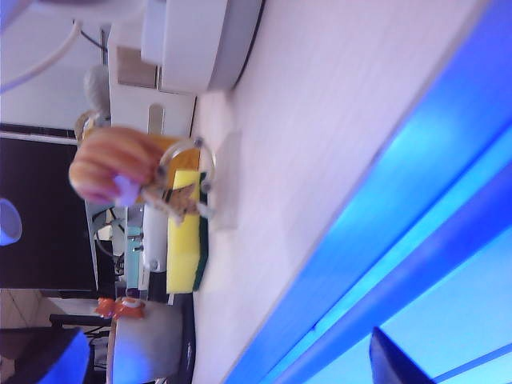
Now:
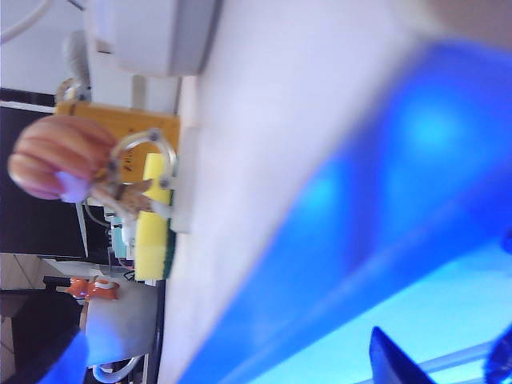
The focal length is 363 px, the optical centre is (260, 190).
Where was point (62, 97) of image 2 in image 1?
[82, 128]
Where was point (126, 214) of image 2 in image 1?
[175, 214]
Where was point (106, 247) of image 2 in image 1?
[113, 283]
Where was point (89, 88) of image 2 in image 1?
[107, 119]
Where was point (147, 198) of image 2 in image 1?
[192, 200]
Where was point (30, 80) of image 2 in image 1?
[45, 116]
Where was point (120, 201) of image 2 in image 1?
[169, 203]
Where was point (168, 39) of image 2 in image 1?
[215, 53]
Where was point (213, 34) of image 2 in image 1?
[254, 47]
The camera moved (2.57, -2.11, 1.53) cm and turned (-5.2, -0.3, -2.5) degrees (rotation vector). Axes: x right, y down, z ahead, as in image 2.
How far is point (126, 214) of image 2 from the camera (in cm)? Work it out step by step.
Match in image 1: (175, 214)
Lens distortion: small
Without the rotation = (175, 214) rotated by (5.2, 0.3, 2.5) degrees = (177, 177)
Disparity in x = 177 − 126 = 51 px
Pixels from centre = 177 − 260 = -83 px
Depth = (focal length × move right − pixels from centre × move ahead) ÷ disparity = (363 × 2.57 − (-83) × 1.53) ÷ 51 = (932.91 − (-126.99)) ÷ 51 = 1059.9 ÷ 51 = 20.8 cm
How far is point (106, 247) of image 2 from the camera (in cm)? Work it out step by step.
Match in image 1: (113, 283)
Lens distortion: small
Without the rotation = (113, 283) rotated by (5.2, 0.3, 2.5) degrees = (115, 242)
Disparity in x = 115 − 106 = 9 px, too small to triangulate
Estimated depth ≈ 138.1 cm
